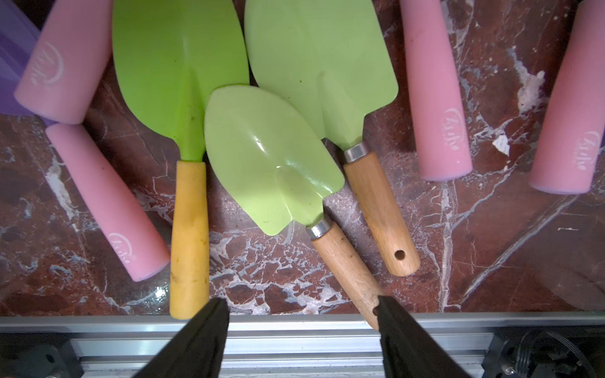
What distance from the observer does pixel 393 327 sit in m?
0.079

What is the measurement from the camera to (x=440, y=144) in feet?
0.371

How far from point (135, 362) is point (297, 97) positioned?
283 millimetres

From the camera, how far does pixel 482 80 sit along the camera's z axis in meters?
0.137

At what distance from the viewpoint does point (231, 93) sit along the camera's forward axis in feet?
0.425

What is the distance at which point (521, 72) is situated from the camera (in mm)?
136

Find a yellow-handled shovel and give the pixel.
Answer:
[183,82]

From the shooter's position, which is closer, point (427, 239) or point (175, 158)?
point (175, 158)

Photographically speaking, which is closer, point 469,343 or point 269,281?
point 269,281

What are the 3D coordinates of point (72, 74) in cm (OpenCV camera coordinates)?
(-11.7, -5.4, 10.8)

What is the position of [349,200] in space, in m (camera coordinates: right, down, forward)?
(0.037, 0.009, 0.162)

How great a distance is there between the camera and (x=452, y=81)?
0.110 m

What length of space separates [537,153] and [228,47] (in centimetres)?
20.4

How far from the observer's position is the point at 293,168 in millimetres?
146

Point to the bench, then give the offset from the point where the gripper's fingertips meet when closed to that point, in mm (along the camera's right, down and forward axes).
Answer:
(491, 228), offset (156, -19, 78)

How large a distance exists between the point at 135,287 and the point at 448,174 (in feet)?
0.817

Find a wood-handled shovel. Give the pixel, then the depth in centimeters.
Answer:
(321, 65), 12.9 centimeters

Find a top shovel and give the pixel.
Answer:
[271, 157]

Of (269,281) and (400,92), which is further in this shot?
(269,281)

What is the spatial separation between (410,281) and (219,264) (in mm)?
168

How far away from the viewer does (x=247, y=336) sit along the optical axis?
0.670 ft
